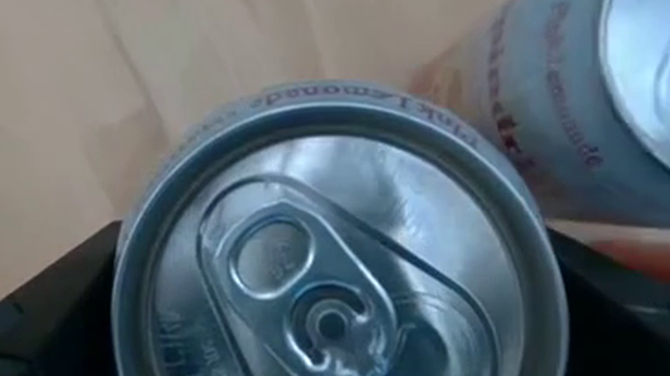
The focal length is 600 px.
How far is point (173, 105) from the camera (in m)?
0.228
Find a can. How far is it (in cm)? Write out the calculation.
Pixel: (340, 307)
Edges: (114, 284), (560, 284)
Size in the image = 560 - 114 = 446 px
Real size ~ 5.7 cm
Distance from the camera = focal length * real size / size in the image = 600 * 5.7 / 446 = 7.7 cm
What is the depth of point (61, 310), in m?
0.074
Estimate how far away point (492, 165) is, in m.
0.076
